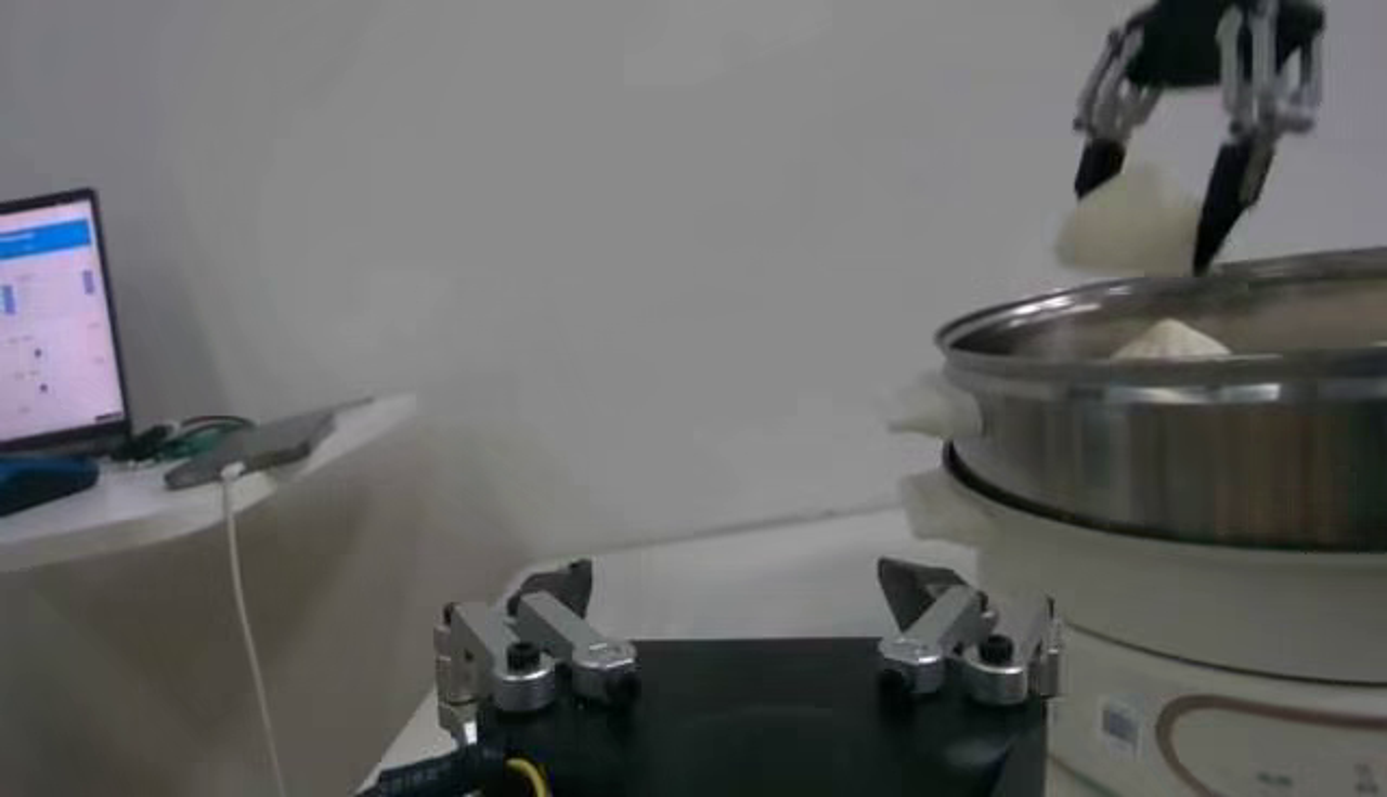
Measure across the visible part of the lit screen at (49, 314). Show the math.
Physical size ≈ 22.7 cm
Edges: (36, 201), (64, 431)
Size in pixels = √((64 − 36)² + (431 − 201)²) = 232 px
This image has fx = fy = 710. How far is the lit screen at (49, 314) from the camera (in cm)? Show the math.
Depth = focal length × physical size / size in pixels = 710 × 22.7 / 232 = 69.5 cm
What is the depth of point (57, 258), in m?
0.689
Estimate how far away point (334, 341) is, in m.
0.761
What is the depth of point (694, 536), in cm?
77.6
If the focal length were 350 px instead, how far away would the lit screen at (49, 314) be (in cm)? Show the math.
Depth = focal length × physical size / size in pixels = 350 × 22.7 / 232 = 34.2 cm
